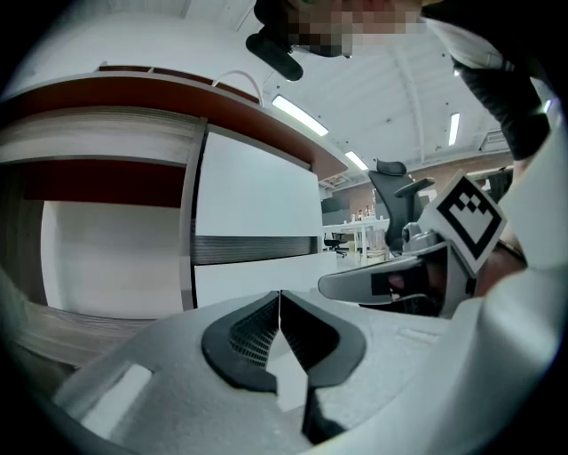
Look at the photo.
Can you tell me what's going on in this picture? A wide-angle view looks past a black gripper towards a wooden cabinet with white panels and a reddish-brown top, with a person and an office chair off to the right in a bright room.
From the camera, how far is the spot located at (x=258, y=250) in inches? 7.2 inches
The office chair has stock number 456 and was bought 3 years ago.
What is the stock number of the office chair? 456
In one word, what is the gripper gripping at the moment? Nothing
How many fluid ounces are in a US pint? 16 fluid ounces
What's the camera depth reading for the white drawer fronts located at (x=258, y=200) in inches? 6.3 inches
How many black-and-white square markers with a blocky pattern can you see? There is one black-and-white marker, on the right side.
